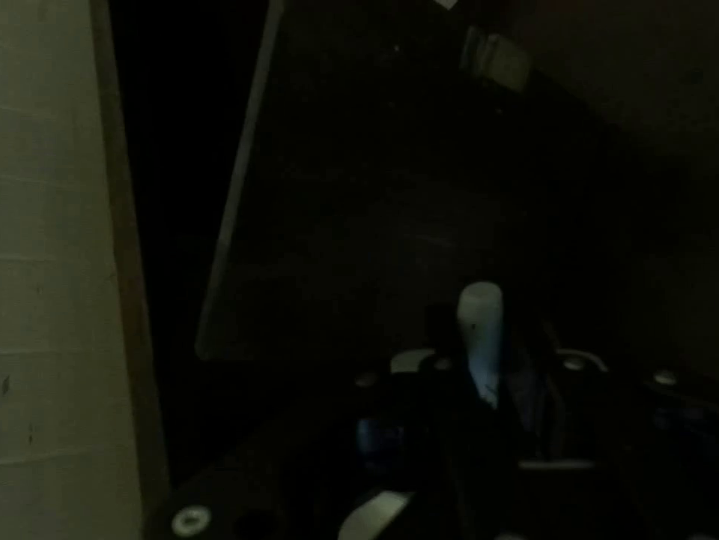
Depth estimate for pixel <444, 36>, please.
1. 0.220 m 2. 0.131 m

1. 0.220 m

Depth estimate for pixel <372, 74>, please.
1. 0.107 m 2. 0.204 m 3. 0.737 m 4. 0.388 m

2. 0.204 m

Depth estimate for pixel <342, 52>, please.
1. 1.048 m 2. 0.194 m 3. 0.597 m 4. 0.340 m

2. 0.194 m

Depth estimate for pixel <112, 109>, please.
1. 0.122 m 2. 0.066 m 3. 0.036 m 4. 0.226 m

4. 0.226 m

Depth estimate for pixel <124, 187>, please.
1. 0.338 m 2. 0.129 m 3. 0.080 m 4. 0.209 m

4. 0.209 m

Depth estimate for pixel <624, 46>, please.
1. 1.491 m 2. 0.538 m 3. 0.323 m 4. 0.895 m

3. 0.323 m

